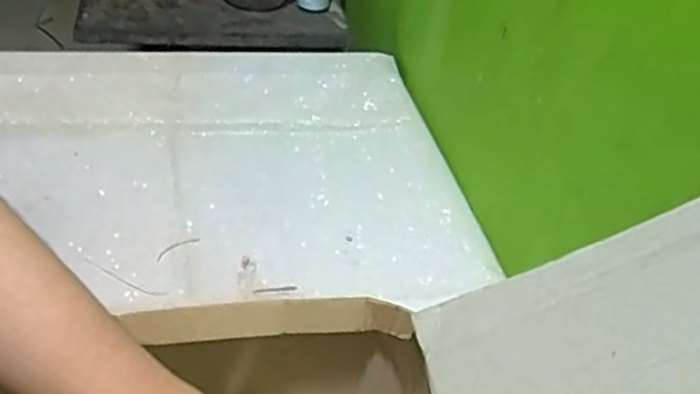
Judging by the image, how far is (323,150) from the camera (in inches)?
29.59

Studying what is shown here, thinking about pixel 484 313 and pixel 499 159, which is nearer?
pixel 484 313

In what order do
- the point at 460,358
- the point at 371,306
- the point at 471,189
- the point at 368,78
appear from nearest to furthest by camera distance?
the point at 460,358 → the point at 371,306 → the point at 471,189 → the point at 368,78

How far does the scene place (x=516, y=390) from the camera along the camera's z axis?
358 mm

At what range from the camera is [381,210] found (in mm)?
680

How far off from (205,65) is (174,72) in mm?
41

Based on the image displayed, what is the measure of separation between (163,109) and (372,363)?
43.0 cm

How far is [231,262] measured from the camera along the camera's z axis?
60.6cm

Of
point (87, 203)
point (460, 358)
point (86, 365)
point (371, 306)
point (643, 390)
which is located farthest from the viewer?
point (87, 203)

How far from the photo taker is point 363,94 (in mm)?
829

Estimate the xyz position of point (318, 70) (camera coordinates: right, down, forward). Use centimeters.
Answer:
(-4.2, -15.8, 86.4)

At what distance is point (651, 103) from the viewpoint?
55.3 cm

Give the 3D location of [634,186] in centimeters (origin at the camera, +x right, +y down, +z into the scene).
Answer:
(22.3, -1.1, 59.9)

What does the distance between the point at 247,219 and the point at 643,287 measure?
37.5 cm

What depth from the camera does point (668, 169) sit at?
587mm

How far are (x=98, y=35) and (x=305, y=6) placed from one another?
0.303 meters

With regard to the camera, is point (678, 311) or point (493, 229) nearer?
point (678, 311)

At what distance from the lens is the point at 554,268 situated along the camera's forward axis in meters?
0.395

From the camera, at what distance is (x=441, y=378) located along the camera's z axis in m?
0.381

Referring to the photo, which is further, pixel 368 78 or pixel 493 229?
pixel 368 78

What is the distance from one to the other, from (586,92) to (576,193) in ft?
0.322

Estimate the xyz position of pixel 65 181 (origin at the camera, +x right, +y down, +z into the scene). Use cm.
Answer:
(-27.8, -1.5, 65.4)

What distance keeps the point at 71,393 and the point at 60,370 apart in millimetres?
10
